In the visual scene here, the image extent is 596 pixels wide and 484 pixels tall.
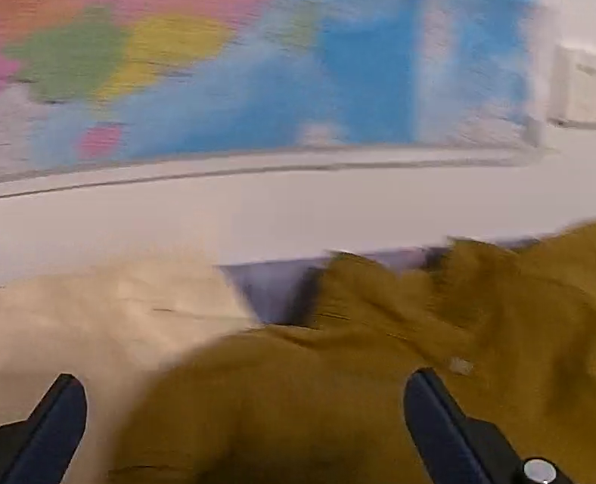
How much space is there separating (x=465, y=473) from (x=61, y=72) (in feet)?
1.200

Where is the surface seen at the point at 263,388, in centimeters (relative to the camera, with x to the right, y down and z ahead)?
(-2.3, 10.5, 32.3)

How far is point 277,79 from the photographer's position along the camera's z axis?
357 mm

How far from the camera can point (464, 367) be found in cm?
37.6

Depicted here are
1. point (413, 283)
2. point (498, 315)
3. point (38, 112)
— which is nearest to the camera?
point (38, 112)

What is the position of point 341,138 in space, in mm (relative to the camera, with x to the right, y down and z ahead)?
(39, -90, 401)

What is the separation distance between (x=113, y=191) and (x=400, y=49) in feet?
0.911

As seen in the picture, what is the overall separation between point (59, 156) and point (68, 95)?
0.057 metres

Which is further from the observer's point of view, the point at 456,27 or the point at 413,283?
the point at 413,283

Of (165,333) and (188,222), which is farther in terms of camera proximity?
(188,222)

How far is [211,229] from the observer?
43.0 cm

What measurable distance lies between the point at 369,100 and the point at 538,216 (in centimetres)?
27.4

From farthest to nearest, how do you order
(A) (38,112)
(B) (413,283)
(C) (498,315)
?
1. (B) (413,283)
2. (C) (498,315)
3. (A) (38,112)

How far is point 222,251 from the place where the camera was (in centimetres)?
44.7

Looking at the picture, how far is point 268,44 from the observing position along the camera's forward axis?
0.339m

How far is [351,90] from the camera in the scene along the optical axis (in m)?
0.375

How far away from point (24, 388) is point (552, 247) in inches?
19.48

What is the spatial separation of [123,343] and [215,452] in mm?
115

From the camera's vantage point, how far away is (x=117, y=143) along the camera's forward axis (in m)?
0.360

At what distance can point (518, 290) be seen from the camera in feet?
1.320

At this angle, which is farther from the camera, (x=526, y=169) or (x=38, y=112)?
(x=526, y=169)

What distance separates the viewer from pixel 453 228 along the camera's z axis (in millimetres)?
490

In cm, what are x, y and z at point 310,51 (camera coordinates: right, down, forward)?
(1.3, -15.2, 34.9)
